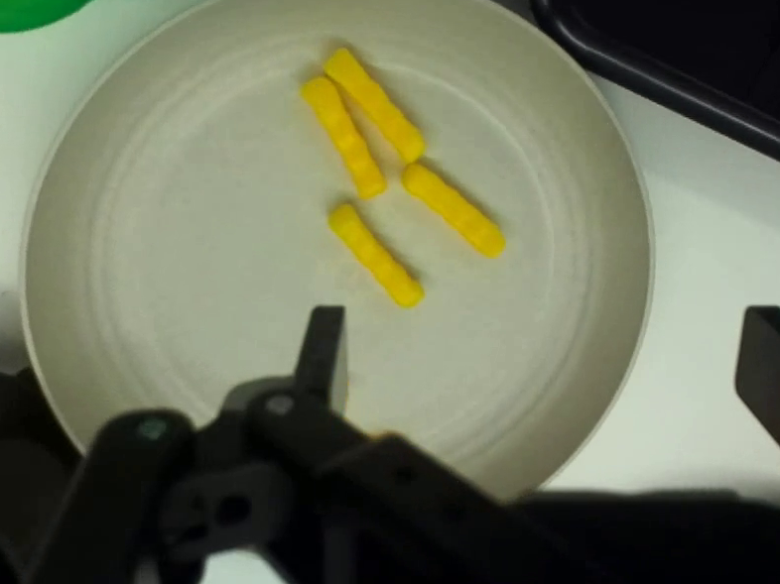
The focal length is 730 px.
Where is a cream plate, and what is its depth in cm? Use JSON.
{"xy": [185, 256], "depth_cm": 30.0}
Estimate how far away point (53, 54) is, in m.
0.276
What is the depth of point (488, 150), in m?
0.300
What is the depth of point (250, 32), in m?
0.271
